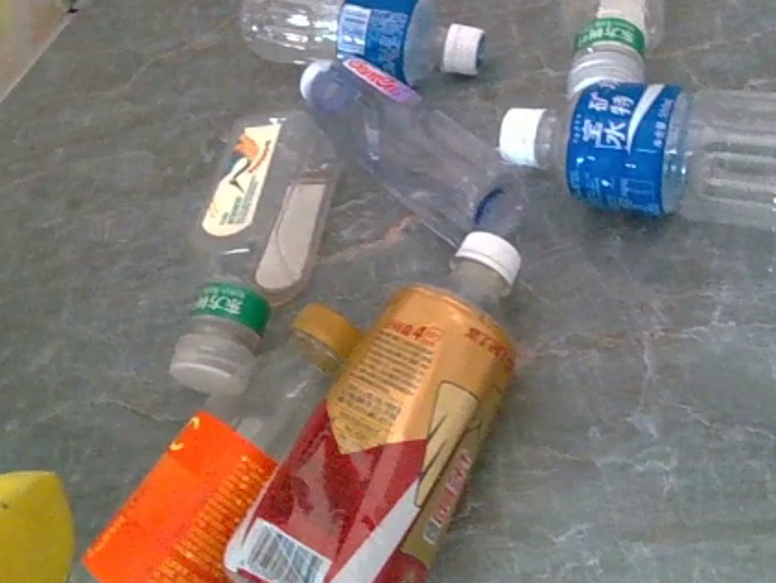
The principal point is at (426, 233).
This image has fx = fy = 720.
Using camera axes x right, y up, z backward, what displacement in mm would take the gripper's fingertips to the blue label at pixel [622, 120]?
91, 88, -241
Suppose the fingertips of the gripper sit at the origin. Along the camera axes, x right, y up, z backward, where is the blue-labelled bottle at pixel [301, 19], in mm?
-82, 175, -376
